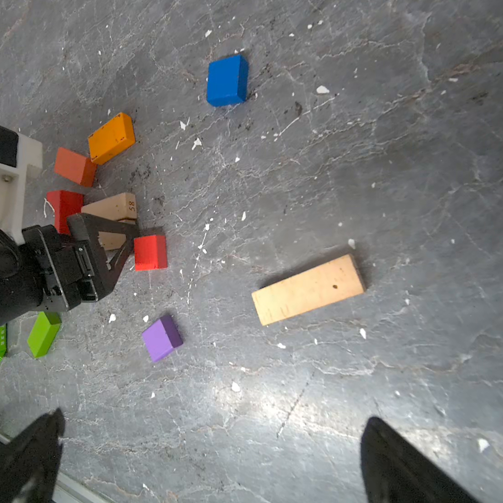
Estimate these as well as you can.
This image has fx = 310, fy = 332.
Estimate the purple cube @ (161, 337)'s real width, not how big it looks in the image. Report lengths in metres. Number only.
0.034

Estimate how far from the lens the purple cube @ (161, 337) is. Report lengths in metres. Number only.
0.283

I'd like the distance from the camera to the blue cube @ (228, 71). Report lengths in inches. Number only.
9.6

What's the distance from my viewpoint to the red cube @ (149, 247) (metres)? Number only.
0.291

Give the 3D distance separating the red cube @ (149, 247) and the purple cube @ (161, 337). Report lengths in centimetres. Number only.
7.9

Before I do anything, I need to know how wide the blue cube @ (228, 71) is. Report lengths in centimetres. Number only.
3.3

